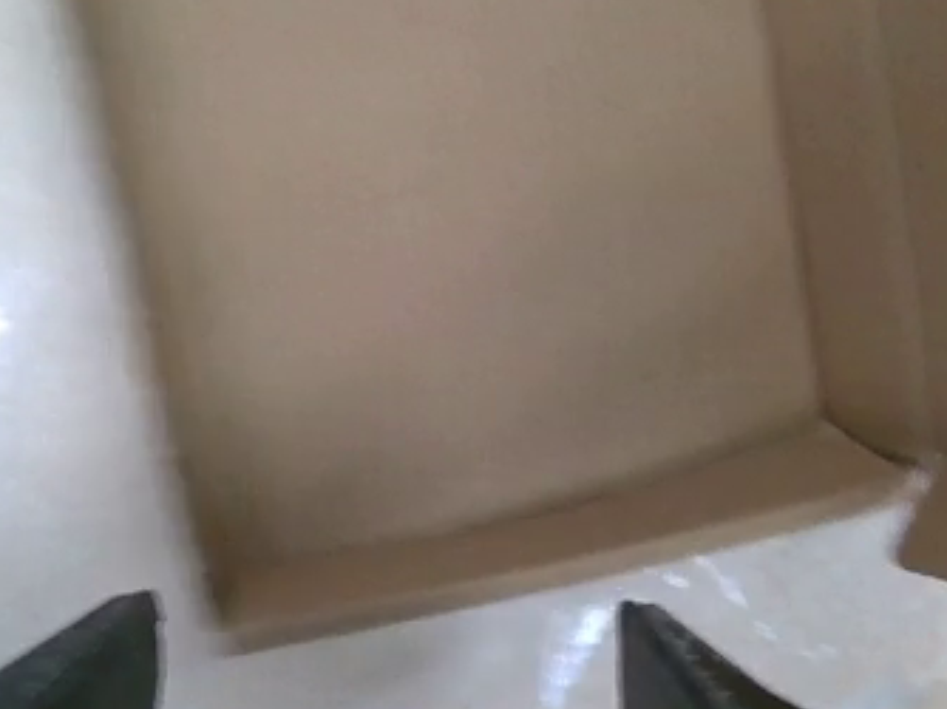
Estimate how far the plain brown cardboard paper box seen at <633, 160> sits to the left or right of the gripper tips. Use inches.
1.8 inches to the right to line up with the plain brown cardboard paper box seen at <633, 160>.
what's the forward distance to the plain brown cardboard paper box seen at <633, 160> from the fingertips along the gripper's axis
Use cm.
The plain brown cardboard paper box seen at <633, 160> is 10.6 centimeters ahead.
